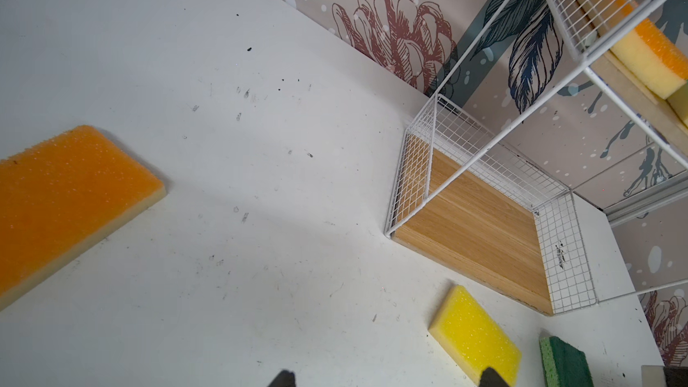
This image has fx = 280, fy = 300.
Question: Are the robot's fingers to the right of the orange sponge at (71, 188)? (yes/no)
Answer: yes

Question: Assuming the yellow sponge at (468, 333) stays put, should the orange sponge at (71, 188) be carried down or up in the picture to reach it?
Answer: down

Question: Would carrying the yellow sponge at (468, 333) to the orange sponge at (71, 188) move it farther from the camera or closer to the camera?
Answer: closer

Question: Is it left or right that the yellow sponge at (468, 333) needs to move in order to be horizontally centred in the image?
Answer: left

